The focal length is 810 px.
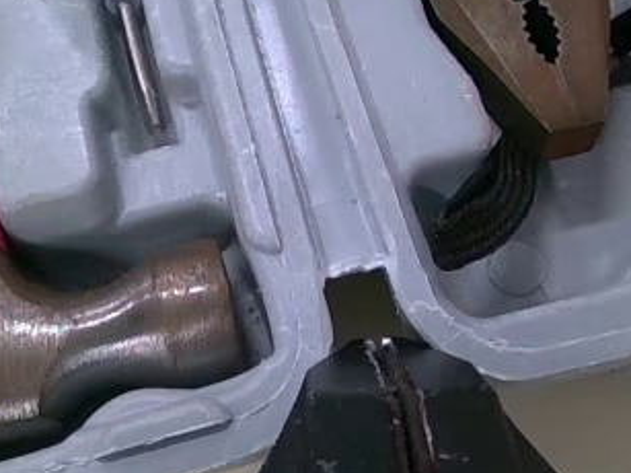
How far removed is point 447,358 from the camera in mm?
93

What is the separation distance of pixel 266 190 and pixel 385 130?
0.72 inches

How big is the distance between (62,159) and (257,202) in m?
0.030

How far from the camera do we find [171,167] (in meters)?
0.115

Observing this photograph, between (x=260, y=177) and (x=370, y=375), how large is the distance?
0.033 metres

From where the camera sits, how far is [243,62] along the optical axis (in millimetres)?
115

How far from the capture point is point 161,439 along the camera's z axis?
0.308 ft

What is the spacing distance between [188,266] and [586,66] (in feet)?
0.200

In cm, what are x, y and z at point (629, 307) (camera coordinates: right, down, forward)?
(3.8, 0.9, 9.6)

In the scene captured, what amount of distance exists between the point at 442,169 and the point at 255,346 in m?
0.034

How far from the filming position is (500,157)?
11.1 cm

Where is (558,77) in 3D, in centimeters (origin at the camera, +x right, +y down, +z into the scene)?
(3.3, -2.2, 11.2)

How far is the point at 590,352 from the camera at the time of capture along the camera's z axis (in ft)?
0.305

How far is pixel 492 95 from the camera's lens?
4.57 inches

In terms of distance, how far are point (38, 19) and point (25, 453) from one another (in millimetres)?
66

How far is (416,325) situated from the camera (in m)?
0.097

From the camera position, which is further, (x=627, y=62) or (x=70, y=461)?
(x=627, y=62)

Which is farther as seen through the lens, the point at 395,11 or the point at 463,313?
the point at 395,11

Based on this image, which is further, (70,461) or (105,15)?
(105,15)

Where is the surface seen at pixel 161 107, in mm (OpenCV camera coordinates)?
(-23, -19, 121)

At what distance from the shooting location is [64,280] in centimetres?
11.5
